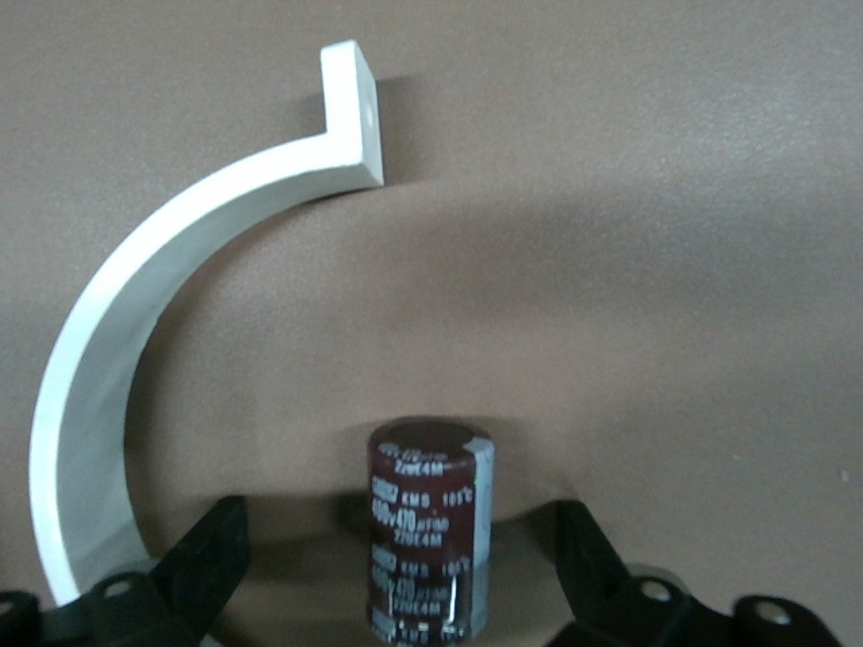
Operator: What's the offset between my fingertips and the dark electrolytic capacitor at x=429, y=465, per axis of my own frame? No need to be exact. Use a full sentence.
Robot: Using the gripper's own axes, the move from the fingertips to the dark electrolytic capacitor is 1 centimetre right, 4 centimetres up and 5 centimetres back.
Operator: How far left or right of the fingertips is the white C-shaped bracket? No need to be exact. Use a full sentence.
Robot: To be in line with the white C-shaped bracket, the fingertips should slide 7 centimetres left.
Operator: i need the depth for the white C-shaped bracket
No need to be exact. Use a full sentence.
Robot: Along the camera's viewing axis, the white C-shaped bracket is 13 centimetres out.
